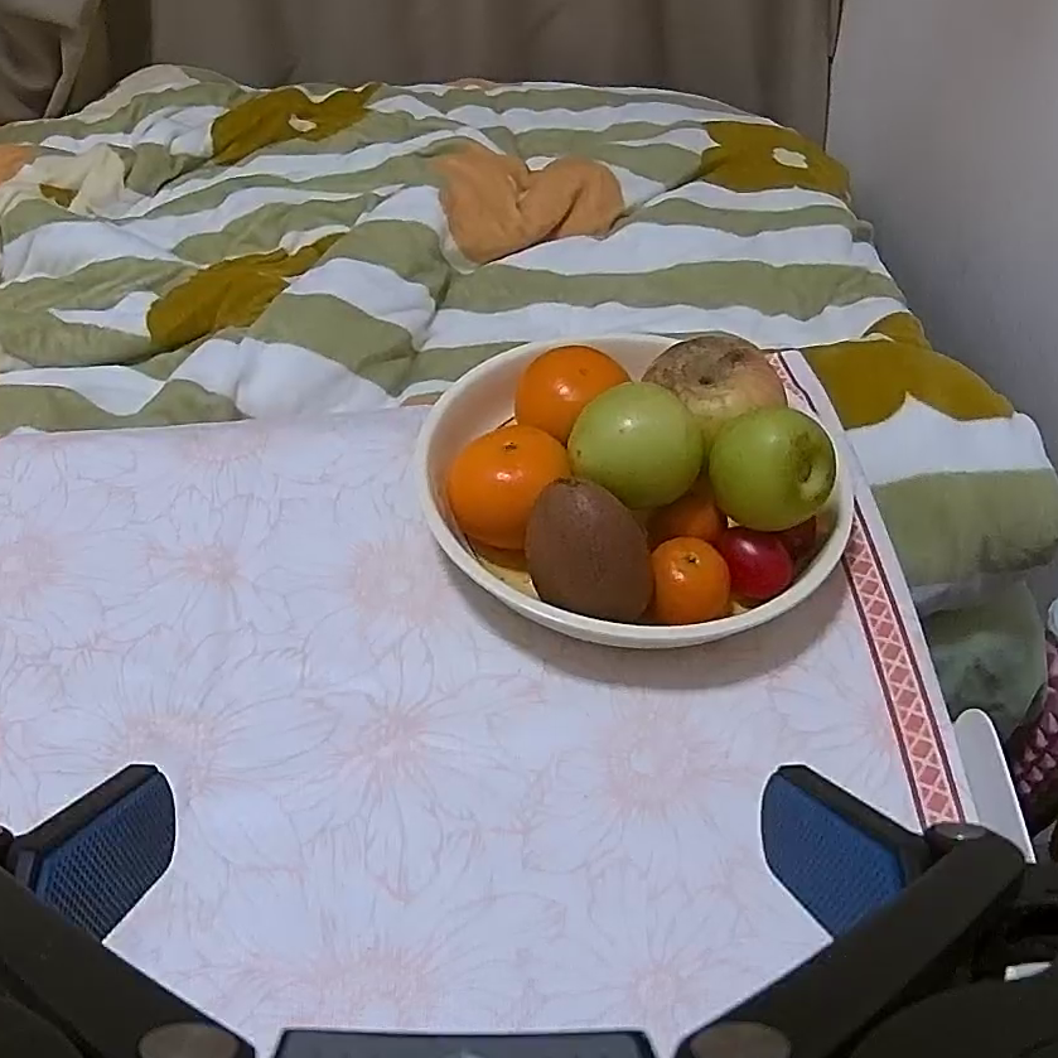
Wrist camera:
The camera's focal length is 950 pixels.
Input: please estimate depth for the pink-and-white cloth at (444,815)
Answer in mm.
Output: 338 mm
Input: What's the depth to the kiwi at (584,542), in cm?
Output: 35.3 cm
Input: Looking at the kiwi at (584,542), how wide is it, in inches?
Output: 2.0 in
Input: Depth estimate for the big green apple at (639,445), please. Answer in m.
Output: 0.369 m
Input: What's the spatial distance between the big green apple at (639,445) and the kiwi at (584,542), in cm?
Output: 4.8 cm
